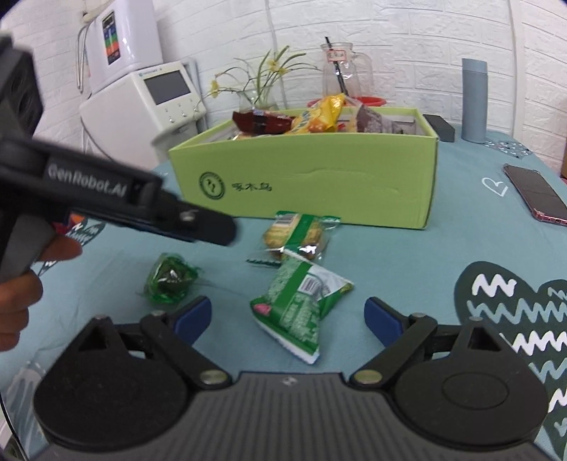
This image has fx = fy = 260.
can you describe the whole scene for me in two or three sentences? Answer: a blue-grey table with heart patterns has a few wrapped items on it, in front of a green box filled with more colourful wrappers. behind the box are some yellow flowers, a glass jug and a grey bottle, with white machines at the left against a white brick wall. a hand holds a black device on the left, and the dark gripper is at the bottom.
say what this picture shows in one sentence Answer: a gripper's view of a table with small wrapped items in front of a green box, with a hand holding a black device at the left.
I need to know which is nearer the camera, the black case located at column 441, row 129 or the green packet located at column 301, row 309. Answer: the green packet
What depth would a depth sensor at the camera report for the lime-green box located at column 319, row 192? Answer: 246 mm
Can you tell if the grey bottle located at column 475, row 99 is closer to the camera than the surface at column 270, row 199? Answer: no
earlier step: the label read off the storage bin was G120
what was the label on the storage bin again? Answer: it was G120
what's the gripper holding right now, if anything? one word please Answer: nothing
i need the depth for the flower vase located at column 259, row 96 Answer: 603 mm
